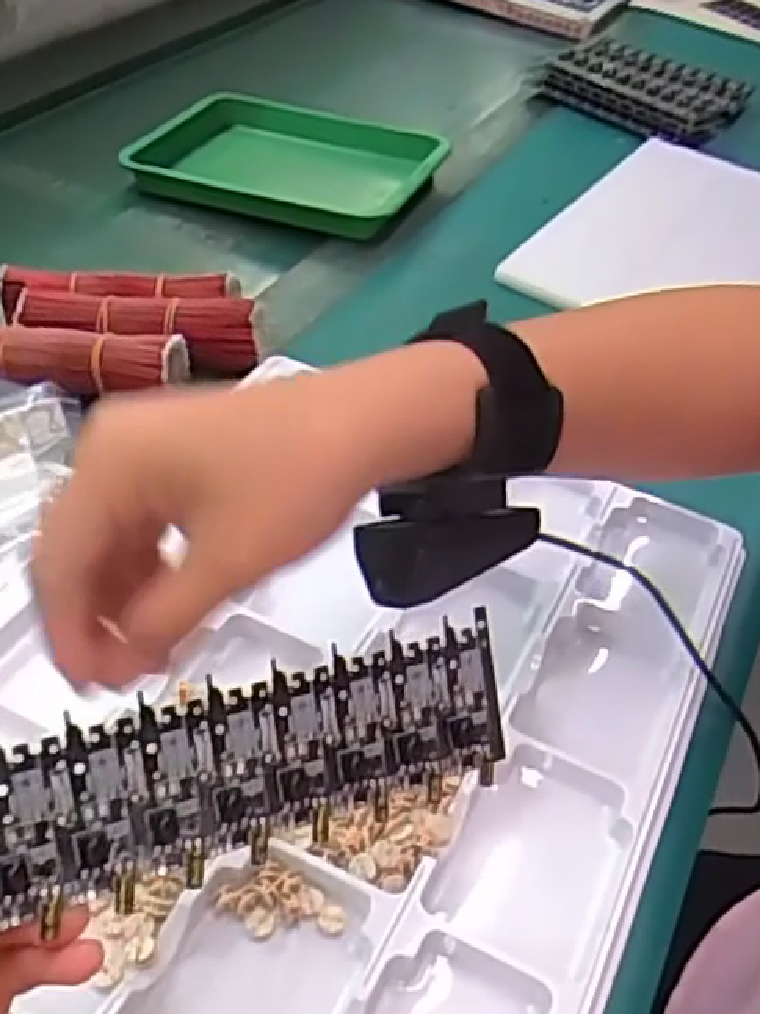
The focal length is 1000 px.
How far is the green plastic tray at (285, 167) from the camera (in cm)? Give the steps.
Edge pixels: (141, 137), (421, 196)
Physical size ≈ 22.3 cm
Apparent size = √((421 - 141)² + (196 - 137)²) = 286 px
Depth = focal length · physical size / apparent size = 1000 · 22.3 / 286 = 78.0 cm
